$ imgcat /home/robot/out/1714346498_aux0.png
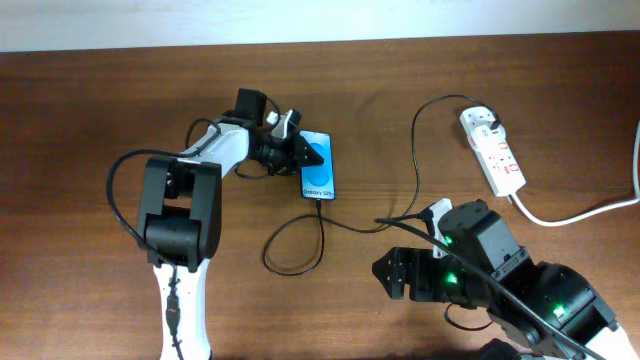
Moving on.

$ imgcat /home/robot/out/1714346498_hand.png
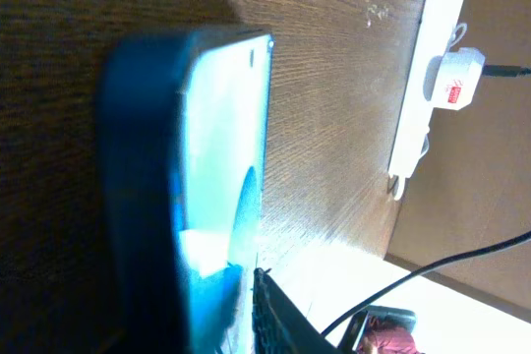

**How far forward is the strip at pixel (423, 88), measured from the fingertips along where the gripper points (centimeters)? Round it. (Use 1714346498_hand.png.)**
26

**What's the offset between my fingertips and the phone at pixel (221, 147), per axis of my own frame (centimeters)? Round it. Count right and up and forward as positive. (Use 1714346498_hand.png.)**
[0, 5, 0]

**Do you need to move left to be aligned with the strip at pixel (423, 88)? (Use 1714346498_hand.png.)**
No

